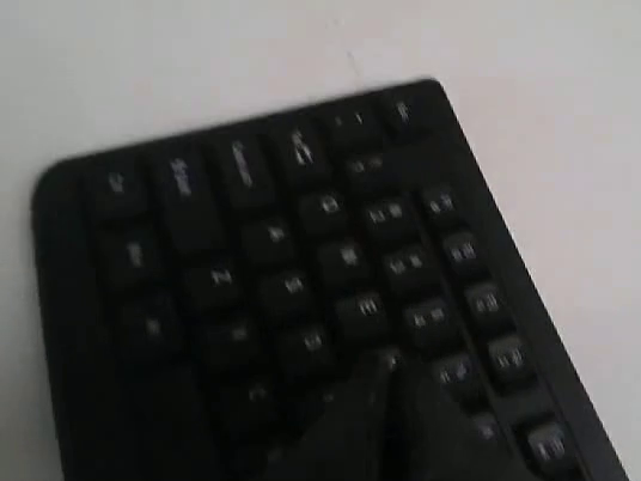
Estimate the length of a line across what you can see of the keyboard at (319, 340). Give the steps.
Real size ≈ 14.6 cm
Edge pixels: (51, 384), (542, 305)
Apparent size = √((542 − 51)² + (384 − 305)²) = 497 px
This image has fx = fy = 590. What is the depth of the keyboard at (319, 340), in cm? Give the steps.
Distance from the camera = focal length × real size / apparent size = 590 × 14.6 / 497 = 17.3 cm
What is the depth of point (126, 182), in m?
0.182
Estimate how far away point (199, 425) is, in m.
0.160
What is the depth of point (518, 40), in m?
0.255
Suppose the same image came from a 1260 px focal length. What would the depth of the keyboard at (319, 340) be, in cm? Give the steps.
Distance from the camera = focal length × real size / apparent size = 1260 × 14.6 / 497 = 37.0 cm
